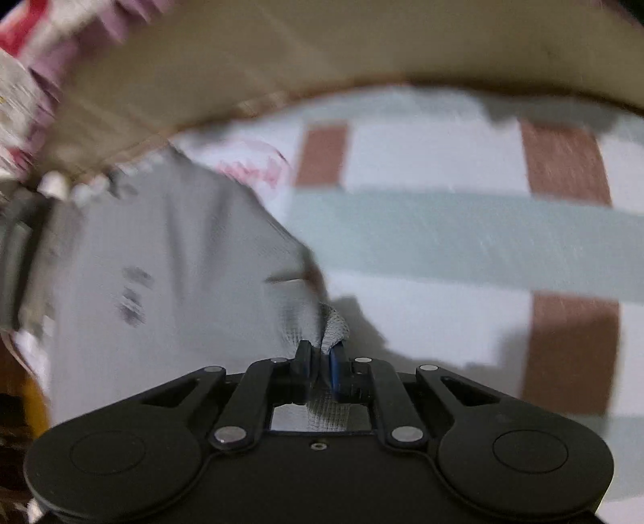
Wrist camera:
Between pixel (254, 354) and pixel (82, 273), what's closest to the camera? Pixel (254, 354)
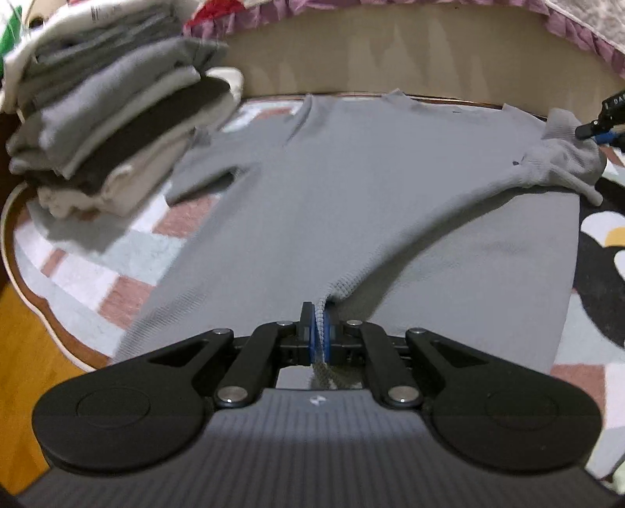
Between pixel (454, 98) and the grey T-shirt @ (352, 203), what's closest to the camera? The grey T-shirt @ (352, 203)
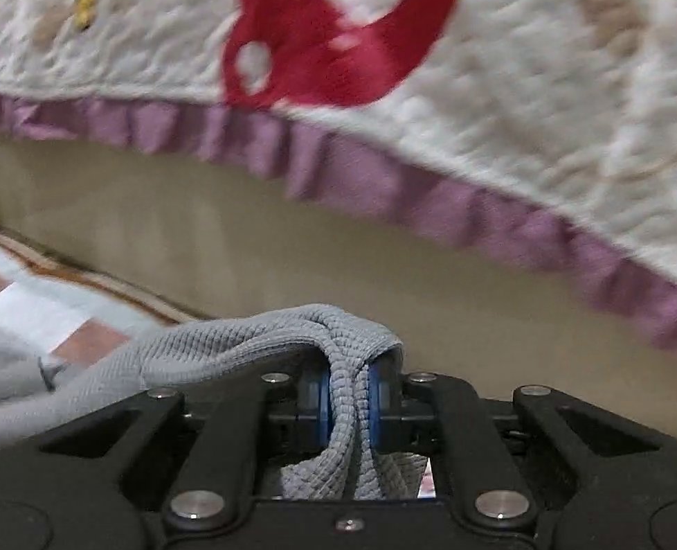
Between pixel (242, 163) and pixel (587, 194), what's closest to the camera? Pixel (587, 194)
